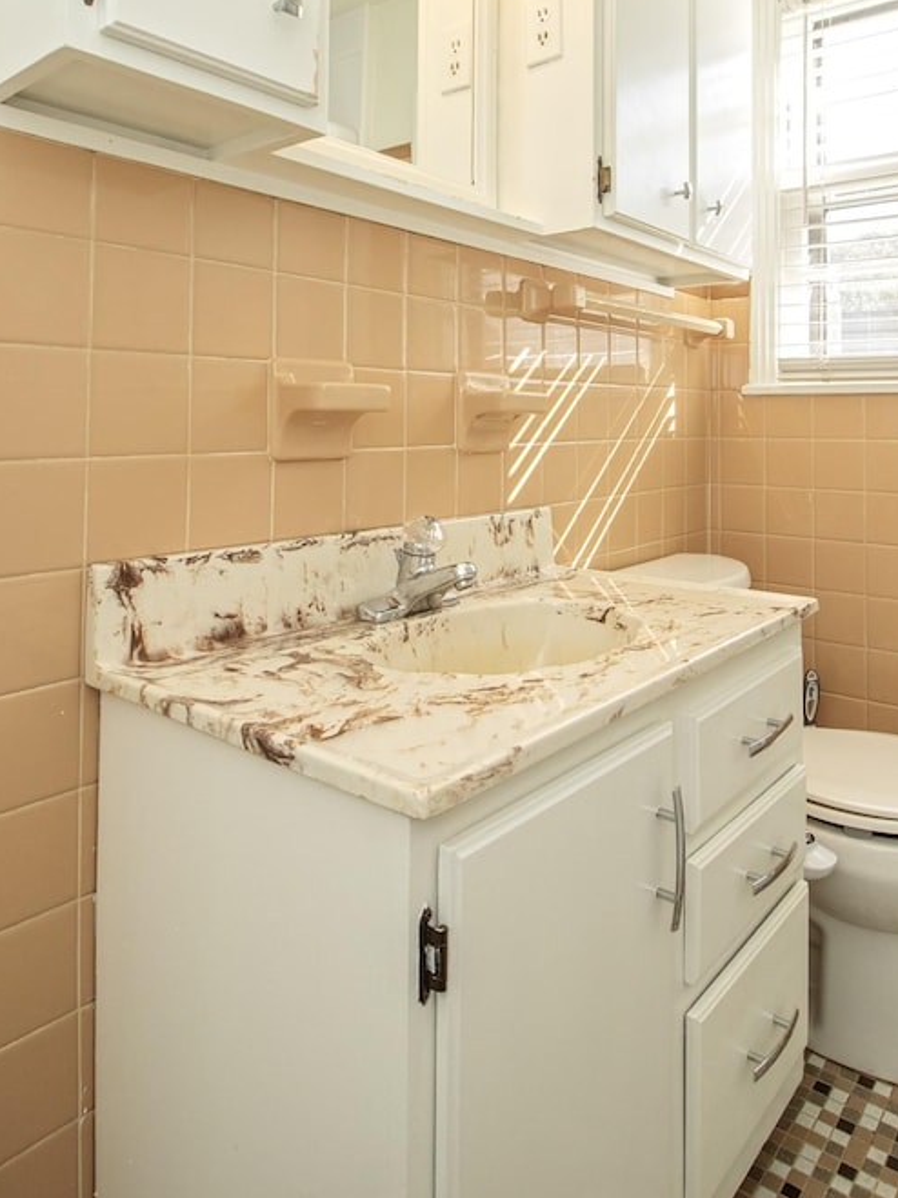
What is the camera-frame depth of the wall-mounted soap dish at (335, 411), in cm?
112.1
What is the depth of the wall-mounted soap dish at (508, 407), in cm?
143.2
